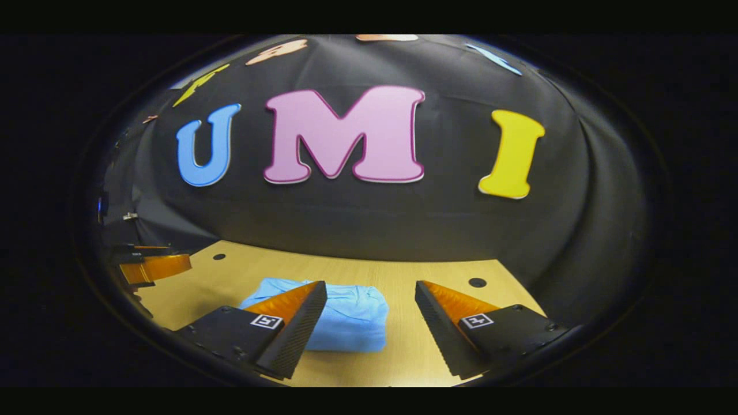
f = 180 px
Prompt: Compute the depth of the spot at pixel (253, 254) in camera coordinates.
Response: 0.488 meters.

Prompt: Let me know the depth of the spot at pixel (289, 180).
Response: 0.363 meters.

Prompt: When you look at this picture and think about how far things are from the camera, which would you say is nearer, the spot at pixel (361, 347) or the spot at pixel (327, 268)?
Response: The spot at pixel (361, 347).

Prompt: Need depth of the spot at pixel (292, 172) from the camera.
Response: 0.350 meters.

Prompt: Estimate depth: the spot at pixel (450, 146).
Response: 0.293 meters.

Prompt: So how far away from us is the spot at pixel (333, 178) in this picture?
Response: 0.358 meters.

